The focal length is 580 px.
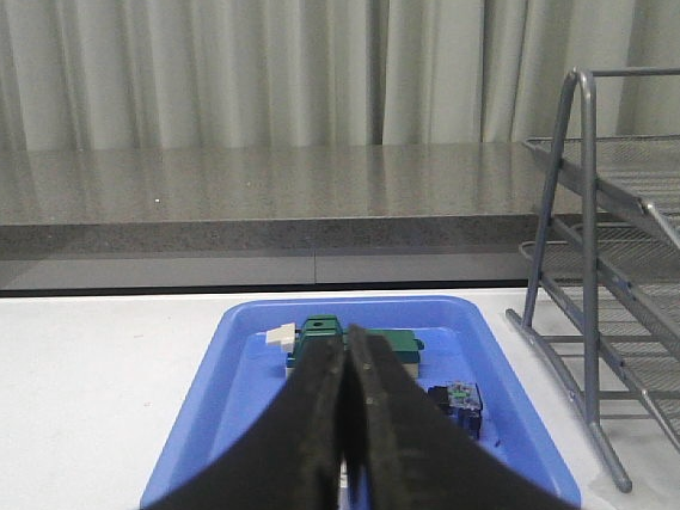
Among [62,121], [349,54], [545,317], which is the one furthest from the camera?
[62,121]

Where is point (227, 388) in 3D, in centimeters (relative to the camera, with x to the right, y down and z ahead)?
(-9.7, 11.6, 51.2)

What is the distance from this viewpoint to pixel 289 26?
114.0 centimetres

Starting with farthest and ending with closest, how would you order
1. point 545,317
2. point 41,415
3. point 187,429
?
point 545,317 > point 41,415 > point 187,429

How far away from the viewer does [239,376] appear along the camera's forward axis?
54.0 cm

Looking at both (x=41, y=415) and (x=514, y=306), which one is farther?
(x=514, y=306)

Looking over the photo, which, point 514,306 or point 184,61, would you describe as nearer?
point 514,306

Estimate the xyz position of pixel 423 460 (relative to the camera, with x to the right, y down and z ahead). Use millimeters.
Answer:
(10, 25, 71)

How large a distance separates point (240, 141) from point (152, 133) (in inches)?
7.78

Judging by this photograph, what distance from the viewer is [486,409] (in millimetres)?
479

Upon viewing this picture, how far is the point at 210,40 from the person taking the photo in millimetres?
1163

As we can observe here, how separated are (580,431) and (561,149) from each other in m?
0.228

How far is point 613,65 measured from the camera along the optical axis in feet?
3.776

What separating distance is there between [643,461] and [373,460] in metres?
0.425

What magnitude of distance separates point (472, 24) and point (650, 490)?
37.77 inches

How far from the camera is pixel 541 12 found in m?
1.127

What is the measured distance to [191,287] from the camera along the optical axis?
74.6 centimetres

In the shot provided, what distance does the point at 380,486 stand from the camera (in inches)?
2.71

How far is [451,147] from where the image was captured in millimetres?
1173

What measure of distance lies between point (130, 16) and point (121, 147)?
26.5 centimetres

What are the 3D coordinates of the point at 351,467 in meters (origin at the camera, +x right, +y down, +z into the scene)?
(0.002, 0.038, 0.105)

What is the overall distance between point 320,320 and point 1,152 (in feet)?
3.410

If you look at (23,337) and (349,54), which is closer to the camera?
(23,337)
